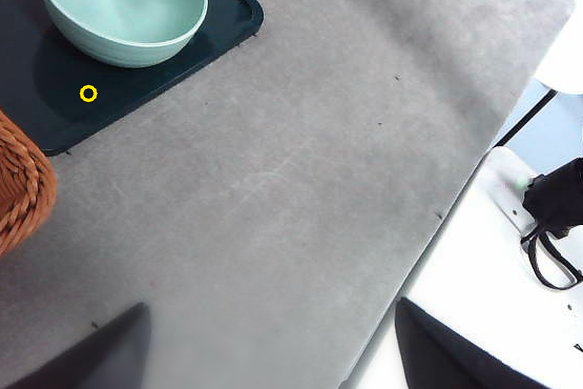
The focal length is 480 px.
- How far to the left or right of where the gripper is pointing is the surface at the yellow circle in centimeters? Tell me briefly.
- My estimate is 14.0 cm left.
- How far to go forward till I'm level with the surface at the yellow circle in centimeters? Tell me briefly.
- Approx. 25.8 cm.
